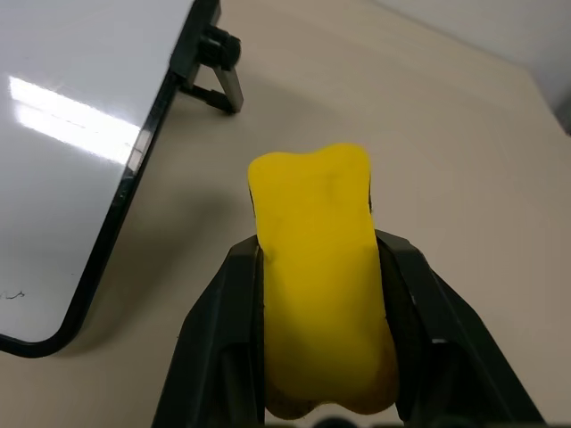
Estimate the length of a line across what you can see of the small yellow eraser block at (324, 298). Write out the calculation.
Real size ~ 6.2 cm
Edges: (313, 153), (333, 402)
Apparent size = sqrt((333 - 313)**2 + (402 - 153)**2) = 250 px
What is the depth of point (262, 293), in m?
0.080
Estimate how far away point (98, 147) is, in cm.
13.1
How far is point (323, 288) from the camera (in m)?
0.082
